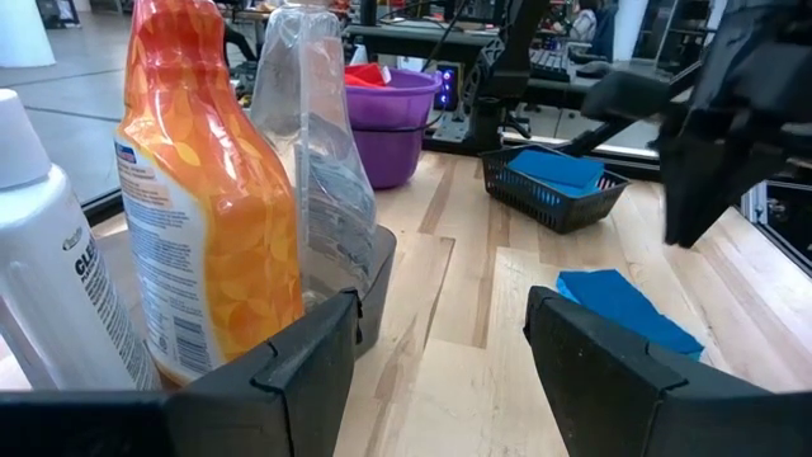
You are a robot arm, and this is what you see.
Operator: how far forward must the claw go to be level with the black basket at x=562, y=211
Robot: Approximately 33.4 centimeters.
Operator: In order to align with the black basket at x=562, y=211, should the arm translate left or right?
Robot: Right.
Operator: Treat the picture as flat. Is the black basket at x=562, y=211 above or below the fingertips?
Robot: Above.
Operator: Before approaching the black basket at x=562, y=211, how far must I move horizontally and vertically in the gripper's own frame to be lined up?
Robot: Right: 15.6 centimeters, down: 7.6 centimeters.
